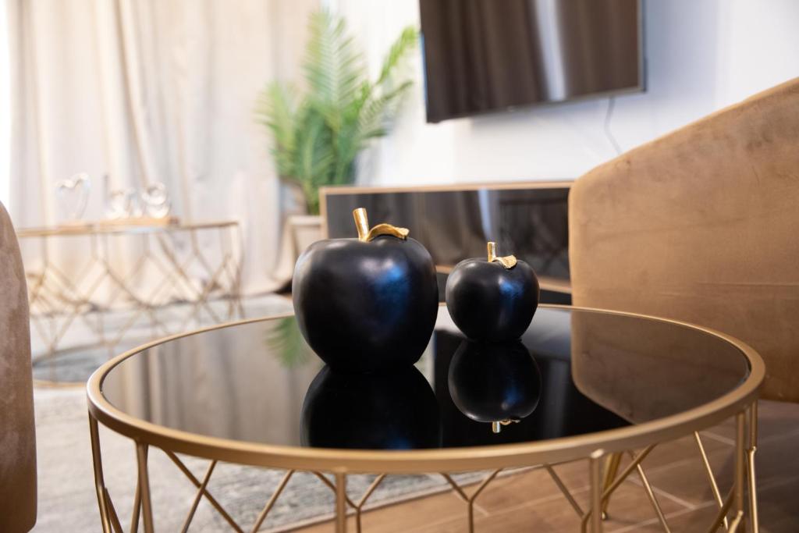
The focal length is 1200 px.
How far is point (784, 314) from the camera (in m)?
1.643
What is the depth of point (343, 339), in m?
1.316
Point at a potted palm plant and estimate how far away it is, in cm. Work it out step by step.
Location: (332, 107)
Edges: (292, 182), (409, 27)
Size in the image = sqrt((409 - 292)**2 + (182 - 27)**2) = 194 px
Physical size ~ 67.7 cm
Depth = focal length * physical size / size in the image = 1200 * 67.7 / 194 = 418.8 cm
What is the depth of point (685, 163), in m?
1.743
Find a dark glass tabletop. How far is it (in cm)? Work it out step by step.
Location: (437, 389)
Edges: (106, 398), (749, 369)
Size in the image = sqrt((749 - 106)**2 + (398 - 369)**2) = 644 px
Physical size ~ 69.9 cm
Depth = focal length * physical size / size in the image = 1200 * 69.9 / 644 = 130.2 cm
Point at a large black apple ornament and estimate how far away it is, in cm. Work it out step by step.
Location: (367, 299)
Edges: (362, 371), (365, 211)
Size in the image = sqrt((365 - 362)**2 + (371 - 211)**2) = 160 px
Physical size ~ 17.5 cm
Depth = focal length * physical size / size in the image = 1200 * 17.5 / 160 = 131.2 cm
